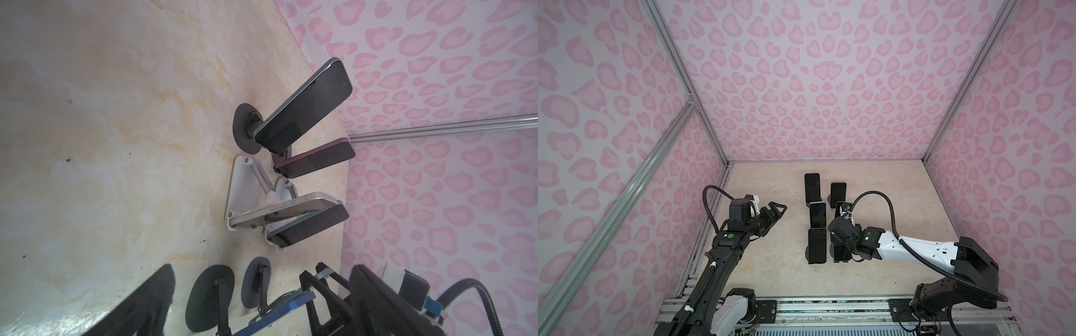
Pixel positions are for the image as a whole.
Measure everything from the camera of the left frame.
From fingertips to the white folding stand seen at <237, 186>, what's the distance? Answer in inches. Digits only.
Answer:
8.8
